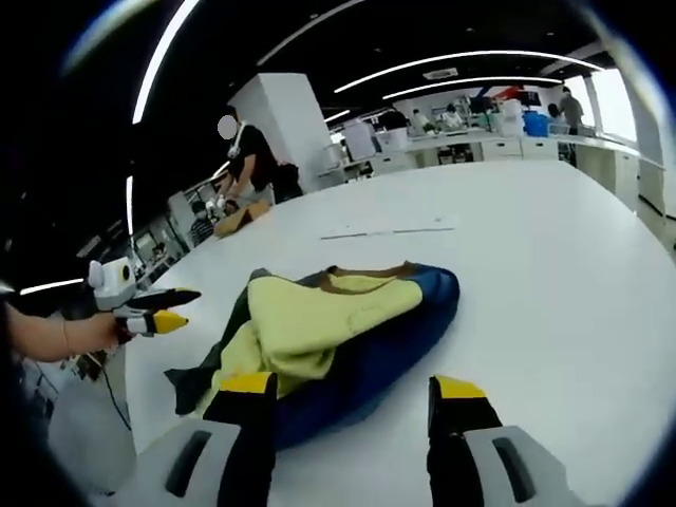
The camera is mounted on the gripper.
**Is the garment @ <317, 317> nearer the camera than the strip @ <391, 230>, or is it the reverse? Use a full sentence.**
Between the garment @ <317, 317> and the strip @ <391, 230>, the one more in the foreground is the garment.

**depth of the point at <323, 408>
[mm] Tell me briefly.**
The depth of the point at <323, 408> is 140 mm.

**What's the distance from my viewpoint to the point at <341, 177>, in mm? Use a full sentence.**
Along the camera's viewing axis, the point at <341, 177> is 2907 mm out.

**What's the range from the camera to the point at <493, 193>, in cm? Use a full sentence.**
From where the picture was taken, the point at <493, 193> is about 40.4 cm away.

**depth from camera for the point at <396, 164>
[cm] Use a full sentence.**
Seen from the camera, the point at <396, 164> lies at a depth of 206.3 cm.

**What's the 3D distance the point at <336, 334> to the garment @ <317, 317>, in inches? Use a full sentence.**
The real-world distance between the point at <336, 334> and the garment @ <317, 317> is approximately 1.3 in.

